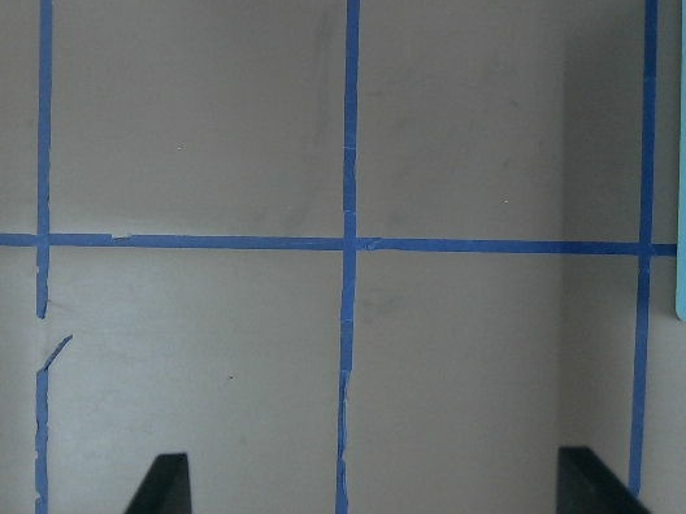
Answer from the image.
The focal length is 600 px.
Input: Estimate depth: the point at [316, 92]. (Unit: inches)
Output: The point at [316, 92] sits about 18.7 in away.
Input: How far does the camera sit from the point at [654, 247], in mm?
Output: Roughly 491 mm from the viewpoint.
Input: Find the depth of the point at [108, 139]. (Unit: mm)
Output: 473 mm, roughly.
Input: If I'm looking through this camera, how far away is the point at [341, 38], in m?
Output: I'd say 0.473 m.
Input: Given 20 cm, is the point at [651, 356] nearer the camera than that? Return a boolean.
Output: False
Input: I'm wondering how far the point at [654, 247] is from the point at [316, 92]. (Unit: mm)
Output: Roughly 300 mm.
